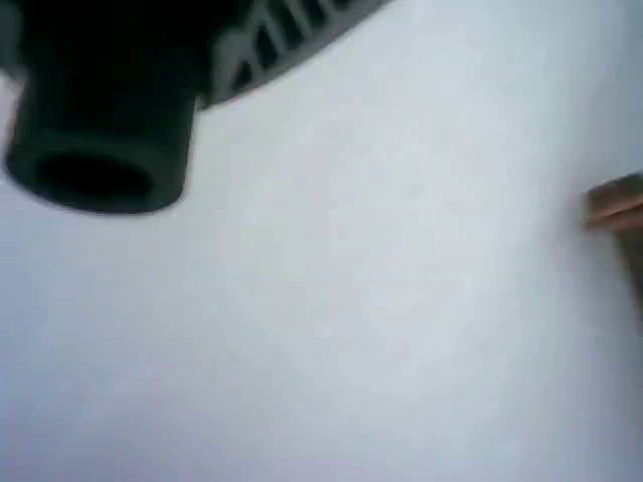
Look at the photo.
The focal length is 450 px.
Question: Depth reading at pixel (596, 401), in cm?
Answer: 23

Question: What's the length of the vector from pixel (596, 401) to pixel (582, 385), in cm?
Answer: 1

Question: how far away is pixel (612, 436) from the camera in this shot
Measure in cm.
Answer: 23

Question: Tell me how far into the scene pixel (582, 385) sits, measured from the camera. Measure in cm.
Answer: 23

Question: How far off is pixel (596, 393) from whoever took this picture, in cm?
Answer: 23

